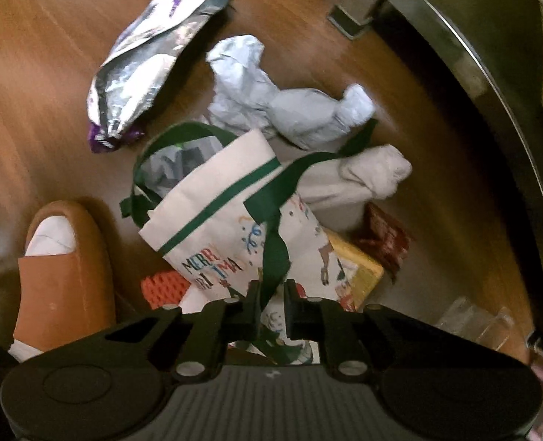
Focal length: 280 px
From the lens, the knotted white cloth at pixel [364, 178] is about 20.4 cm away.
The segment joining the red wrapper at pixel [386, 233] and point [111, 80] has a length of 25.7 cm.
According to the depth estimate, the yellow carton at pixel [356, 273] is 20.2 cm from the camera.
